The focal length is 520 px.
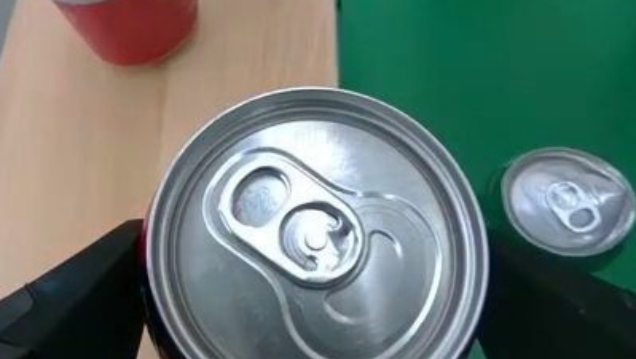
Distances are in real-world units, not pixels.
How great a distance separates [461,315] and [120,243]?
0.191 feet

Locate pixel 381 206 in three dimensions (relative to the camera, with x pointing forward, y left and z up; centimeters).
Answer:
(8.6, -1.0, -0.4)

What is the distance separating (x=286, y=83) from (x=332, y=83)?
23 millimetres

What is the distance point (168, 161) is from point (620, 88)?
337 mm

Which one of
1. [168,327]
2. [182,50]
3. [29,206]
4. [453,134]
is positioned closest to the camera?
[168,327]

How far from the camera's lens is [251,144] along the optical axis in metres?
0.088

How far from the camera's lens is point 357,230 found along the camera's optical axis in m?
0.083

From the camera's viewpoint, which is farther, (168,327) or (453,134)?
(453,134)

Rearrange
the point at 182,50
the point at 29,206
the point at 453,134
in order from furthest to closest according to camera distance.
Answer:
1. the point at 453,134
2. the point at 182,50
3. the point at 29,206

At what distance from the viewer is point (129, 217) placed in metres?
0.237

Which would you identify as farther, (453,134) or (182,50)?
(453,134)

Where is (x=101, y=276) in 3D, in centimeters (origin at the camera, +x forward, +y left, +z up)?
(7.6, 3.3, -1.5)

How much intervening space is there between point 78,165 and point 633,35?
0.409 meters

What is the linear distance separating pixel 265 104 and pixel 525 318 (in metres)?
0.055

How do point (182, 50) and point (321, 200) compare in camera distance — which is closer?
point (321, 200)

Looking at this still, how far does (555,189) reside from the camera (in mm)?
249

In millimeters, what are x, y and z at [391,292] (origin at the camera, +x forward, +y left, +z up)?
(82, -11, -17)

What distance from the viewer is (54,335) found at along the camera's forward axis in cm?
6.1

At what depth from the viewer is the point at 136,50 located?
24.7cm

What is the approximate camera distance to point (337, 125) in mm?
91

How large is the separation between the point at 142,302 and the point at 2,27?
185.5 cm

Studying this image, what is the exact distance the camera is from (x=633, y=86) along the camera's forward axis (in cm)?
39.9

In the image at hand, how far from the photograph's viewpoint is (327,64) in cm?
25.9
